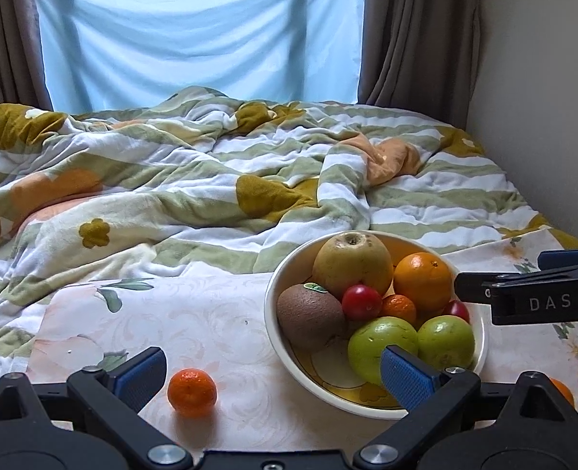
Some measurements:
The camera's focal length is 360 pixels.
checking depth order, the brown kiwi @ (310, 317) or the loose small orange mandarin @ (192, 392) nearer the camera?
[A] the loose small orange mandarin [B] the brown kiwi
A
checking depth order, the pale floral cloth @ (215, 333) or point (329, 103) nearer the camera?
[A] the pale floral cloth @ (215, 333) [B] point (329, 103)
A
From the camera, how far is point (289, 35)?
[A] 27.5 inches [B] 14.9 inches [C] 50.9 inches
C
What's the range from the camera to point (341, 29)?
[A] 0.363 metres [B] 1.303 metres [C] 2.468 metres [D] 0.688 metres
B
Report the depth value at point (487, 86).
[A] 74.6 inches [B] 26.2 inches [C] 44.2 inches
C
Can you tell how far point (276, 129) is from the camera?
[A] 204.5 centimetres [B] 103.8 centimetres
B
